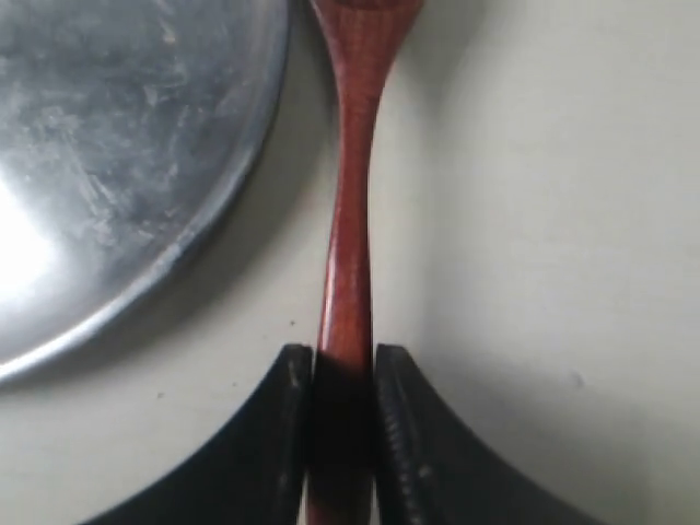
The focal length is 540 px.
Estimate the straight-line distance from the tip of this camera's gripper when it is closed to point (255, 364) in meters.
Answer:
0.03

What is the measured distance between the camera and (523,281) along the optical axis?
147mm

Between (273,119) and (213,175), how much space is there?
0.02 meters

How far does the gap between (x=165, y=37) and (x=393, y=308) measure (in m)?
0.10

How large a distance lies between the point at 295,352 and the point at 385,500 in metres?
0.03

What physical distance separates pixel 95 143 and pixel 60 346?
0.06 m

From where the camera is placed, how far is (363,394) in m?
0.10

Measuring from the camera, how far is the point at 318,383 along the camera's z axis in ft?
0.34

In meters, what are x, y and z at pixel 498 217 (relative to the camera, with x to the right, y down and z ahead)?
(0.042, -0.006, 0.150)

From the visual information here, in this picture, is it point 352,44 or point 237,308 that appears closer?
point 352,44

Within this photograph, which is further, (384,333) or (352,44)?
(384,333)

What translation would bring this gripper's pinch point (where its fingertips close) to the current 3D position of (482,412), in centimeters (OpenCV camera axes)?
(3.5, 1.3, 2.0)

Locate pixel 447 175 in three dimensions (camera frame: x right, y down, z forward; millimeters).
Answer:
(28, -18, 153)

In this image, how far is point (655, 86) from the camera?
15.7cm

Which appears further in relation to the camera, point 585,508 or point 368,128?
point 585,508

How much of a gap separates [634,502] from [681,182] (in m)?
0.09

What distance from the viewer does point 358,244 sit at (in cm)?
10.7

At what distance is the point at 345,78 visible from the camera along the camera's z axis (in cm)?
11.5

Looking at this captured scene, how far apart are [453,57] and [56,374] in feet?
0.46

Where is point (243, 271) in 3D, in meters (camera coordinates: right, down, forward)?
(-0.029, 0.009, 0.148)

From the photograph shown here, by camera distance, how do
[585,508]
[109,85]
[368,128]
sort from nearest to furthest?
1. [368,128]
2. [585,508]
3. [109,85]

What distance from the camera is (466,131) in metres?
0.15

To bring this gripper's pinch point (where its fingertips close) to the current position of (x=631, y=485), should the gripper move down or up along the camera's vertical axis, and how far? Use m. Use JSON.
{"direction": "down", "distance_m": 0.029}

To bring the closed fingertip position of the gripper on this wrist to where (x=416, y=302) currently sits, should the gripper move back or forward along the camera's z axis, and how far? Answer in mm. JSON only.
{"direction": "forward", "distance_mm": 26}

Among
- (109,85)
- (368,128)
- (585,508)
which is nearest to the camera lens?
(368,128)

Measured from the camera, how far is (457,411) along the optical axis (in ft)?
0.46

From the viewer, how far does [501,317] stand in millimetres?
145
